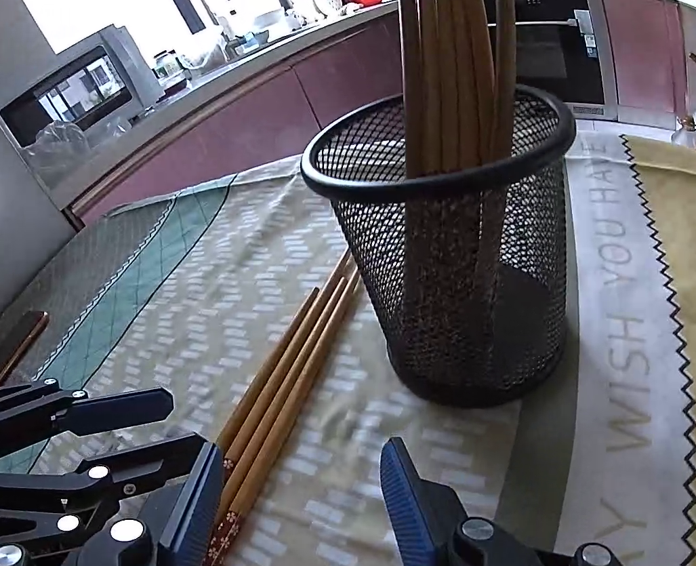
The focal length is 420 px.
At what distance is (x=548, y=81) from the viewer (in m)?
1.848

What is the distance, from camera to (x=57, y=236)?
49.5 cm

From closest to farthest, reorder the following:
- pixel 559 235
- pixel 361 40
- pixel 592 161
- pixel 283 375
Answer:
1. pixel 559 235
2. pixel 283 375
3. pixel 592 161
4. pixel 361 40

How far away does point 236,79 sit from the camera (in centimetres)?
86.8

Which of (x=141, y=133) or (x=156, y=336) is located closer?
(x=156, y=336)

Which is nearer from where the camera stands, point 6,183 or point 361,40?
point 6,183

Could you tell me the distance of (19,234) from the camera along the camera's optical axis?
0.443 metres

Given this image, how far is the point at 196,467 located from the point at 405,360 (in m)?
0.089

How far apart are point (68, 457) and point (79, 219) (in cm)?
53.8

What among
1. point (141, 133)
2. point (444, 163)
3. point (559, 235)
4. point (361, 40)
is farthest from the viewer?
point (361, 40)

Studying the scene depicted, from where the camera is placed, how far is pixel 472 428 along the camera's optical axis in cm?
14.2

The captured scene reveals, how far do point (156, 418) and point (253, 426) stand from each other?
0.055 meters

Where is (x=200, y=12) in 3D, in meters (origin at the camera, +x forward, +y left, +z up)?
(1.462, 0.585, 1.217)

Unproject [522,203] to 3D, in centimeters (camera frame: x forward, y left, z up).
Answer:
(9.8, -4.4, 2.1)

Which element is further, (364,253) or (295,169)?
(295,169)

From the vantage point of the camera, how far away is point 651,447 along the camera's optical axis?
10.9cm

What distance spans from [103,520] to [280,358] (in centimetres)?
11.6

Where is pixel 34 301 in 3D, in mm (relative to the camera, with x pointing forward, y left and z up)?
(395, 371, -7)

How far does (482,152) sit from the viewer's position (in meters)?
0.136

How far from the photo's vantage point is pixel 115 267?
14.80 inches

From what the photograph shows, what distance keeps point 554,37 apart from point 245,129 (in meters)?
1.741

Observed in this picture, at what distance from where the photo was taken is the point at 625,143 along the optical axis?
23.6 centimetres

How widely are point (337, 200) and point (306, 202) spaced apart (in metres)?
0.210
